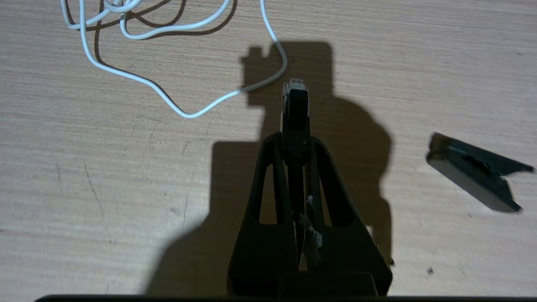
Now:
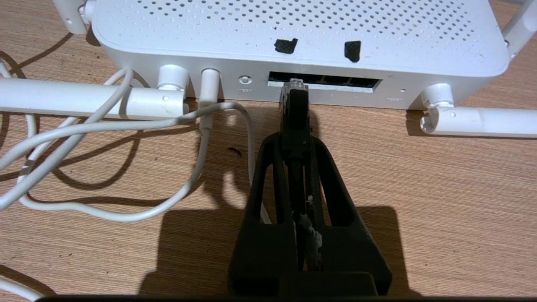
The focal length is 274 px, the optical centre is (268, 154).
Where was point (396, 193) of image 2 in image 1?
[365, 19]
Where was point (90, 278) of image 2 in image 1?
[173, 76]
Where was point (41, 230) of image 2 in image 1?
[140, 52]
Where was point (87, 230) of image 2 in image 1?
[166, 51]
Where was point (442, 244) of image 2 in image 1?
[394, 51]
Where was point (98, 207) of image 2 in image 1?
[169, 37]
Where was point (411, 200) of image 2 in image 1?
[376, 23]
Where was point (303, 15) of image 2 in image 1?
out of view
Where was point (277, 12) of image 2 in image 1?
out of view
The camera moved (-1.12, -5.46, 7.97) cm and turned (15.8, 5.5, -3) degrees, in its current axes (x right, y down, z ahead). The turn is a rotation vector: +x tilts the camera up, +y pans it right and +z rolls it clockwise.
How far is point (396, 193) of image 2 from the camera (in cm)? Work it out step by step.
Match in image 1: (365, 19)
Lens distortion: small
Without the rotation = (365, 19) rotated by (-15.8, -5.5, 3) degrees = (334, 110)
Parallax in y = 110 − 193 = -83 px
Pixels from centre = 110 − 154 = -44 px
Depth = (focal length × move down − pixels from centre × move ahead) / parallax = (274 × (-5.46) − (-44) × 7.97) / (-83) = (-1496.04 − (-350.68)) / (-83) = -1145.36 / (-83) = 13.8 cm
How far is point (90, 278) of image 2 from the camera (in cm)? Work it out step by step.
Match in image 1: (173, 76)
Lens distortion: small
Without the rotation = (173, 76) rotated by (-15.8, -5.5, 3) degrees = (149, 147)
Parallax in y = 147 − 278 = -131 px
Pixels from centre = 147 − 154 = -7 px
Depth = (focal length × move down − pixels from centre × move ahead) / parallax = (274 × (-5.46) − (-7) × 7.97) / (-131) = (-1496.04 − (-55.79)) / (-131) = -1440.25 / (-131) = 11.0 cm
